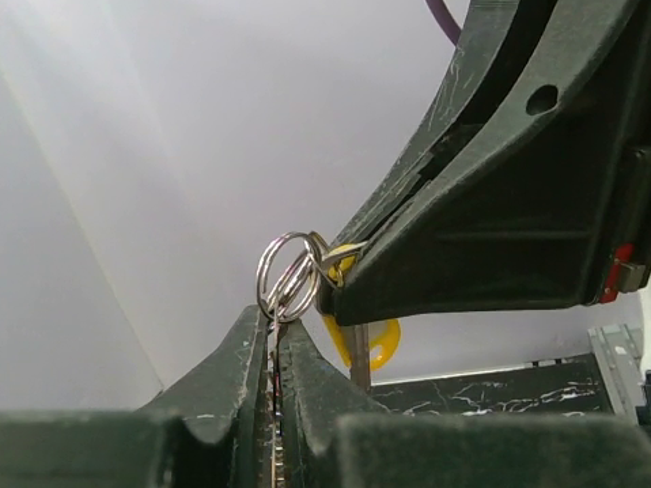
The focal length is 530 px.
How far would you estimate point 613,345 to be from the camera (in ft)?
2.377

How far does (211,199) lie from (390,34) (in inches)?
13.44

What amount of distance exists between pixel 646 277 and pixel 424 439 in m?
0.166

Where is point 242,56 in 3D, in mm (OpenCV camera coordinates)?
(-107, -240, 682)

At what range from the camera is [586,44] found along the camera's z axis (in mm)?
143

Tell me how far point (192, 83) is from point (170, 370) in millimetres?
542

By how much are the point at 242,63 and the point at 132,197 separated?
29.1cm

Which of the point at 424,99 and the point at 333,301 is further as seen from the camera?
the point at 424,99

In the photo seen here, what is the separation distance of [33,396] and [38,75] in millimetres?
481

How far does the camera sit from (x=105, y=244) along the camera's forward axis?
34.86 inches

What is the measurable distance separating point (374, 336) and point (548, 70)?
9.0cm

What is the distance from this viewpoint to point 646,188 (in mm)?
161

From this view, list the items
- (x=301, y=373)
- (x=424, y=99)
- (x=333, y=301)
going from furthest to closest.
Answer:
(x=424, y=99)
(x=333, y=301)
(x=301, y=373)

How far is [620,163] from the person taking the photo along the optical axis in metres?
0.157

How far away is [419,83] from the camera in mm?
648

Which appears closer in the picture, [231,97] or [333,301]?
[333,301]

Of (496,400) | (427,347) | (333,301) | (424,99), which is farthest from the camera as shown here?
(427,347)

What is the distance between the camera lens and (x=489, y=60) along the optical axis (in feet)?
0.542

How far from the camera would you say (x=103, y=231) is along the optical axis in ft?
2.865

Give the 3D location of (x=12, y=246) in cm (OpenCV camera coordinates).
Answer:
(-47.2, 0.4, 76.3)

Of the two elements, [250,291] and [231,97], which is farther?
[250,291]

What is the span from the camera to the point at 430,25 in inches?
24.34

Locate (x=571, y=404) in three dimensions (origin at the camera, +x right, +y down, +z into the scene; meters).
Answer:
(0.297, 0.194, 0.662)
